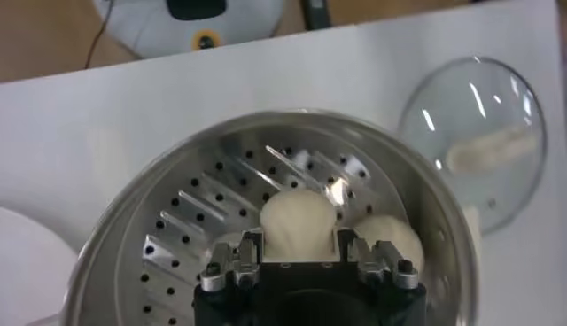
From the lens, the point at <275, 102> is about 16 in away.
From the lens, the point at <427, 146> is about 18 in away.
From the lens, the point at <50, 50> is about 39 in away.
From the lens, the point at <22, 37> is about 38 in away.
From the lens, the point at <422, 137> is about 18 in away.
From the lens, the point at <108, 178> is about 14 in away.
